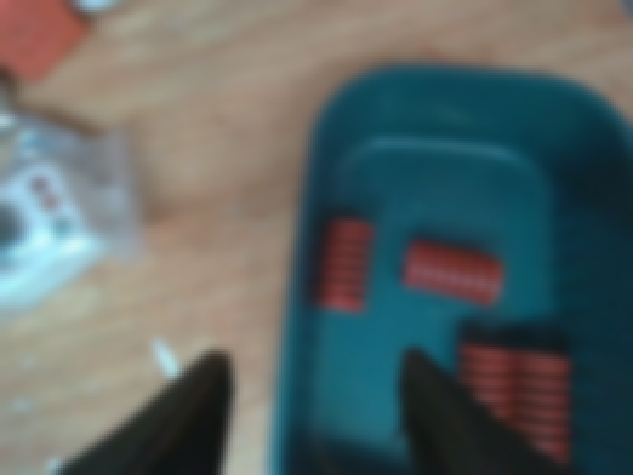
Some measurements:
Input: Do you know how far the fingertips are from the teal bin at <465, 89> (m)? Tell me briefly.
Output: Around 0.178 meters to the teal bin at <465, 89>.
